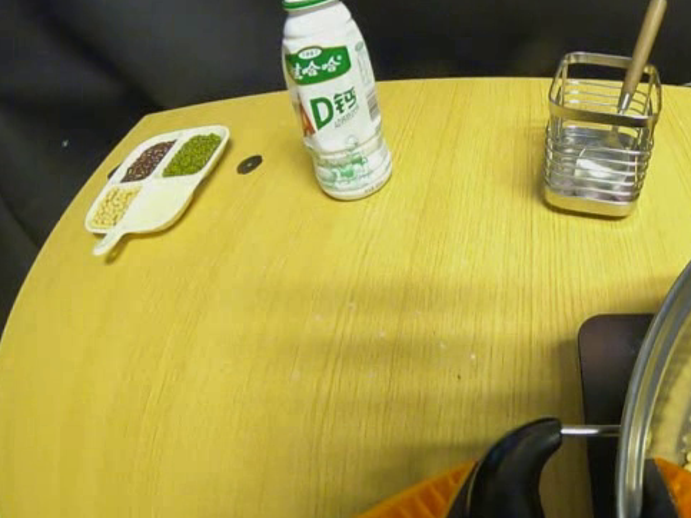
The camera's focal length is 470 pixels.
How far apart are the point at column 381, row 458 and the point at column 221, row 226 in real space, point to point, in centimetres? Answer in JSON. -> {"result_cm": 27.2}
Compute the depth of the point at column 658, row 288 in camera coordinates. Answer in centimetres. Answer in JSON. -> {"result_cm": 24.1}
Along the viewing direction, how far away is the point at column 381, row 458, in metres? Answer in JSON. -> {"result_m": 0.236}
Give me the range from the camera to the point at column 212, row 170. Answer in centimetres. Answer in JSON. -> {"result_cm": 49.0}
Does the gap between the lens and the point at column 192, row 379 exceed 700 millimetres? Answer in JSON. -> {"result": false}
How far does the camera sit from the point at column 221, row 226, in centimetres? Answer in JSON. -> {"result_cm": 41.8}
